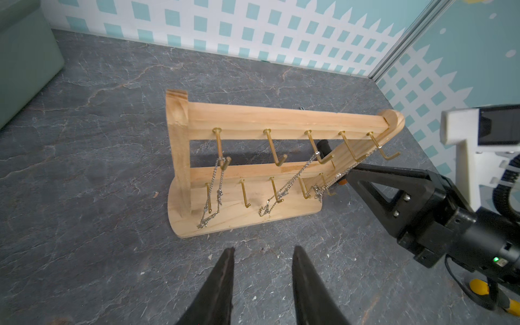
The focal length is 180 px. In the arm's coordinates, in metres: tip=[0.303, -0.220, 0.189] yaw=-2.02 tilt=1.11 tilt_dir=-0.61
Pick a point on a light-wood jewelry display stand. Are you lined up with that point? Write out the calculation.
Light-wood jewelry display stand: at (194, 119)
Spot straight below the gripper: (220, 279)
Gap right in the picture ~ -0.050 m
Gap up in the picture ~ 0.074 m
Picture right, in the arm's axes = (cos(yaw), sin(yaw)) = (cos(-2.02), sin(-2.02)) = (-0.434, -0.901)
Picture up, in the arm's axes = (-sin(yaw), cos(yaw)) = (0.901, -0.434)
Move = gap right * picture right + gap up * picture up = -0.050 * (-0.434, -0.901) + 0.074 * (0.901, -0.434) = (0.088, 0.013) m
Target = tip + move = (0.303, -0.220) + (0.088, 0.013) = (0.391, -0.207) m
Distance to move = sqrt(0.088**2 + 0.013**2) = 0.089 m
Lined up (within 0.02 m)? 0.089 >= 0.02, so no
